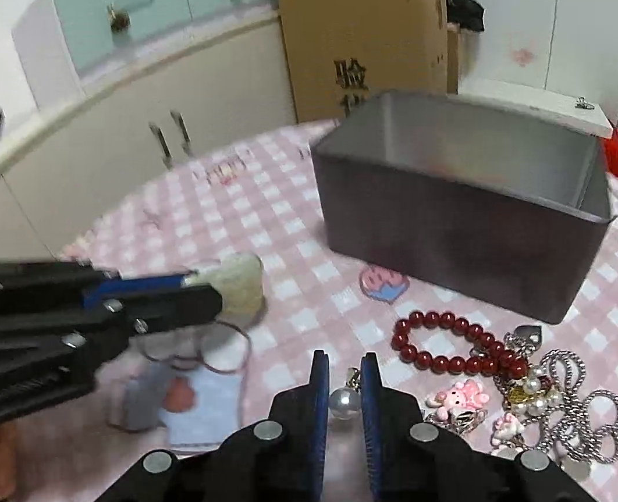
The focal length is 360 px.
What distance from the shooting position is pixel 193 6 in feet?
2.603

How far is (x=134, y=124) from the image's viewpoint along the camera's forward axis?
68.7 cm

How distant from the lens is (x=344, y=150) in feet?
0.654

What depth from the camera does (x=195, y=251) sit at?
23.7 cm

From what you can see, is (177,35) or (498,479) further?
(177,35)

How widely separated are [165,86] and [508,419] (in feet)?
2.844

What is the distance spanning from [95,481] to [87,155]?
2.182 feet

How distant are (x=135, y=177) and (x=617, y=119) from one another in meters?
1.826

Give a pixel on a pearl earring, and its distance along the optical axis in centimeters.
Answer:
(345, 401), 12.9 centimeters

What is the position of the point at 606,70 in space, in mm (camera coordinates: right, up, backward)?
(1218, 805, -978)

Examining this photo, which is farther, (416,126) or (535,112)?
(535,112)

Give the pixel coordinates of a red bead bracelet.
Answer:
(451, 340)

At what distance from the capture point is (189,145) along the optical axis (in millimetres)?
845

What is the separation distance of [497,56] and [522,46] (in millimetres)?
129

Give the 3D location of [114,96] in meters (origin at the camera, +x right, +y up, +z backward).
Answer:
(-0.411, 0.325, -0.624)

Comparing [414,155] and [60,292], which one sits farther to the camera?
[414,155]

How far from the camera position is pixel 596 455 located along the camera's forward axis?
95 mm

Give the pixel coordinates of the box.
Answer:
[460,227]

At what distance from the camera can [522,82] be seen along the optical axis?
1.257 metres

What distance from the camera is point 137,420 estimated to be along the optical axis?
0.151 meters
